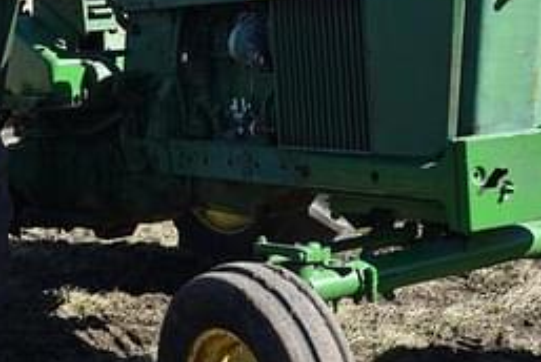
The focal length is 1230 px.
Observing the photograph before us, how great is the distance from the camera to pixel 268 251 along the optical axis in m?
3.85

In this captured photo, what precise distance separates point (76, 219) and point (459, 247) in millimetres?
2079

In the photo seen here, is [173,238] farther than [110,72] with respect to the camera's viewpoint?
Yes

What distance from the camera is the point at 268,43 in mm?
4357

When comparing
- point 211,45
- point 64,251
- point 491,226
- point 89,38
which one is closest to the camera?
point 491,226

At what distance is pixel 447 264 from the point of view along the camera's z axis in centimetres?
386

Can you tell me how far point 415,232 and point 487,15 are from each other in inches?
34.5

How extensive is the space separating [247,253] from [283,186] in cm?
165

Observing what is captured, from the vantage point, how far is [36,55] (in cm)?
532

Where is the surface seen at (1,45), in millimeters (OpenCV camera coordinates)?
(-1180, -595, 5379)

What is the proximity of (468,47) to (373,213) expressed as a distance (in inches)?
31.9

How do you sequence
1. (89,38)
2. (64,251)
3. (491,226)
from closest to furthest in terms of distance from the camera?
1. (491,226)
2. (89,38)
3. (64,251)

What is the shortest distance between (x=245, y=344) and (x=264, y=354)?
10cm

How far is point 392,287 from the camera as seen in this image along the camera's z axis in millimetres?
3809

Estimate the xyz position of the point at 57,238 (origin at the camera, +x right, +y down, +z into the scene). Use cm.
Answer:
(-120, 32, 705)

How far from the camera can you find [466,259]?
3862mm

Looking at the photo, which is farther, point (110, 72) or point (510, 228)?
point (110, 72)

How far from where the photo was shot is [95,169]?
5.38 metres

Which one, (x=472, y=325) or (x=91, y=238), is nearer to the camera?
(x=472, y=325)

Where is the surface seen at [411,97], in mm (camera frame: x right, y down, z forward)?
(444, -262, 3874)

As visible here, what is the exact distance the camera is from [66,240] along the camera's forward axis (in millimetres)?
6996

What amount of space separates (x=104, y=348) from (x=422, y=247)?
5.62 feet

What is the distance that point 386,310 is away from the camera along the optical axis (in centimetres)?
536
